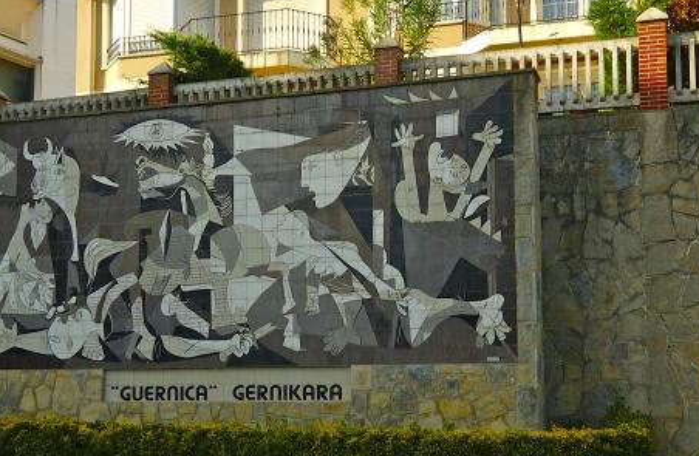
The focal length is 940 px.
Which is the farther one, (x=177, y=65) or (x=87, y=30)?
(x=87, y=30)

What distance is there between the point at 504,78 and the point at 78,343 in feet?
23.1

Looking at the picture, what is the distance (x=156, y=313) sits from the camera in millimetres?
13229

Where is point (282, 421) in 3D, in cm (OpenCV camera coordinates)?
(-90, 258, 1244)

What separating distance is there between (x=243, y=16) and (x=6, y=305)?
41.2 feet

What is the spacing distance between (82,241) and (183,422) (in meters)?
3.14

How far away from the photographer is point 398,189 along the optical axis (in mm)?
12573

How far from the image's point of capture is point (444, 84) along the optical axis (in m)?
12.6

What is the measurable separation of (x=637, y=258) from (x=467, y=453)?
12.4 feet

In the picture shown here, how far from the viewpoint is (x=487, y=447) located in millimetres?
10968

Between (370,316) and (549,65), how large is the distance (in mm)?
4651

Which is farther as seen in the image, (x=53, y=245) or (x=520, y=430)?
(x=53, y=245)

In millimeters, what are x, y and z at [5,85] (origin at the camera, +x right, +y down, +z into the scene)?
(-12073, -4964, 33730)

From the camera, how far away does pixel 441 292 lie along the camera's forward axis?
39.7 ft

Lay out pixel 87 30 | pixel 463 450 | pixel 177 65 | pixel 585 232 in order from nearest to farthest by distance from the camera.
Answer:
pixel 463 450 → pixel 585 232 → pixel 177 65 → pixel 87 30

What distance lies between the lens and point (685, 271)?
494 inches

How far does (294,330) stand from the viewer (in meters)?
12.6

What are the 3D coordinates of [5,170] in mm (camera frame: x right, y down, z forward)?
(-5256, -863, 14595)

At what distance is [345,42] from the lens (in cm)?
2183

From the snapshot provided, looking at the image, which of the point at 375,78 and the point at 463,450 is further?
the point at 375,78

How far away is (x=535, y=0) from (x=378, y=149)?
10691 millimetres

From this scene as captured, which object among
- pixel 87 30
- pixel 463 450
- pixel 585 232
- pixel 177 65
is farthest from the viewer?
pixel 87 30

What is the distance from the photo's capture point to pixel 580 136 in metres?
13.2
